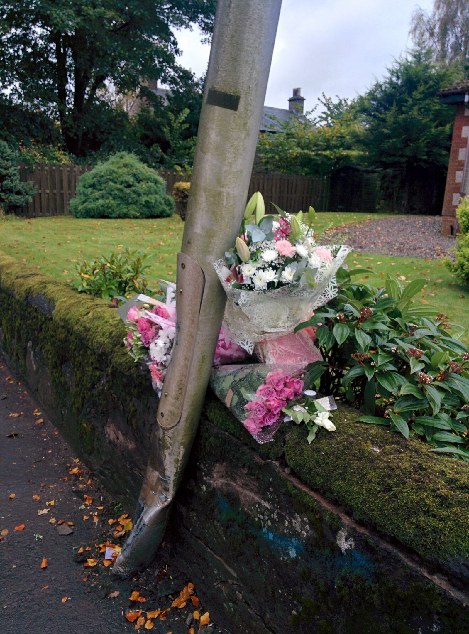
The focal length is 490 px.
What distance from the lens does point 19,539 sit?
2.99 meters

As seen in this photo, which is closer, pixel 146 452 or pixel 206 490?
pixel 206 490

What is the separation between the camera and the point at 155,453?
245 centimetres

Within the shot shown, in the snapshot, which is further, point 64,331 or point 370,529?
point 64,331

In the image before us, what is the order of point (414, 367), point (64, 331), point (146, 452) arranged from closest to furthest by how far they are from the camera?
point (414, 367) → point (146, 452) → point (64, 331)

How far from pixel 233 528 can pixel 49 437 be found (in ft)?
8.29

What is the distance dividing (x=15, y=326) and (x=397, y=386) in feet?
12.9

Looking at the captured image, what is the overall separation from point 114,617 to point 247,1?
2822 millimetres

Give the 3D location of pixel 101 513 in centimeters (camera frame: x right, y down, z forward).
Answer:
(-88, 129, 326)

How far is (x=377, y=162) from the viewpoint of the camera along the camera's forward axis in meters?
22.5

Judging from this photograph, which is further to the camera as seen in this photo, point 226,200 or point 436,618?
point 226,200

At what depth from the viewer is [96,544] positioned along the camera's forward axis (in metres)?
2.96

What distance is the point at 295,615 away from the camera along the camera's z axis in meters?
1.85

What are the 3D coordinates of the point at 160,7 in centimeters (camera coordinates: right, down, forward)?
(-353, -1480, 2369)

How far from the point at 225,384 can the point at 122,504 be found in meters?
1.51

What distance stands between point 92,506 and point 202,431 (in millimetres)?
1444

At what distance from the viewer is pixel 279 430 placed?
2.01 meters

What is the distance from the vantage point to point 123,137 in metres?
24.6

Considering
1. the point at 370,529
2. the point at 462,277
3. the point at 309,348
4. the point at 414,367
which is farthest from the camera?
the point at 462,277

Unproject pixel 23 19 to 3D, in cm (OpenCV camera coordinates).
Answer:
(-899, -1268, 2111)

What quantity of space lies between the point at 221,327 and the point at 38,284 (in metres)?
2.74

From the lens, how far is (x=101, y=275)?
4.45 m

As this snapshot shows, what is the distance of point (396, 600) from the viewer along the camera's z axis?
4.83ft
